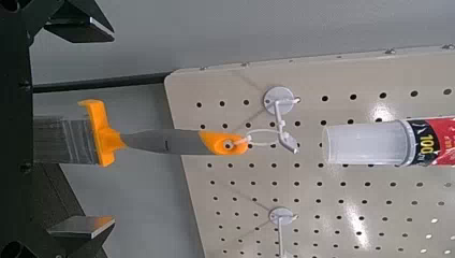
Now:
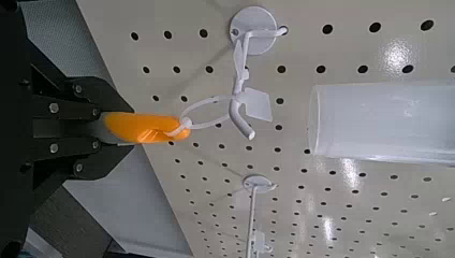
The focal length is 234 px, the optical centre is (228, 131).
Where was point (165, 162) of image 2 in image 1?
[205, 200]
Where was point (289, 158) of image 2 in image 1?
[306, 190]
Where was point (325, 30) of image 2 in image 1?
[323, 99]
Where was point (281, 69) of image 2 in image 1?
[297, 123]
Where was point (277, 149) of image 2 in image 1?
[296, 183]
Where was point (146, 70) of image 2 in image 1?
[203, 126]
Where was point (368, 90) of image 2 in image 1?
[352, 127]
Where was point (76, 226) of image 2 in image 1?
out of view
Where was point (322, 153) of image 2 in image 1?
[333, 161]
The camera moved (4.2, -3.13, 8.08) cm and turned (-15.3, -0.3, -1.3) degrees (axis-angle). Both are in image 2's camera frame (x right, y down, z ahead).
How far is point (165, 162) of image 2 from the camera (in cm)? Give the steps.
Same point in image 1: (205, 200)
Lens distortion: small
Without the rotation = (205, 200) rotated by (15.3, 0.3, 1.3) degrees = (206, 135)
Disparity in x = 206 - 165 = 41 px
Pixels from centre = 206 - 228 = -22 px
Depth = (focal length * move right - pixels from centre * move ahead) / disparity = (234 * 4.2 - (-22) * 8.08) / 41 = (982.8 - (-177.76)) / 41 = 1160.56 / 41 = 28.3 cm
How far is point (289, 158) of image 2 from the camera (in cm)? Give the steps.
Same point in image 1: (306, 190)
Lens distortion: small
Without the rotation = (306, 190) rotated by (15.3, 0.3, 1.3) degrees = (304, 128)
Disparity in y = 128 - 158 = -30 px
Pixels from centre = 128 - 131 = -3 px
Depth = (focal length * move down - pixels from centre * move ahead) / disparity = (234 * (-3.13) - (-3) * 8.08) / (-30) = (-732.42 - (-24.24)) / (-30) = -708.18 / (-30) = 23.6 cm
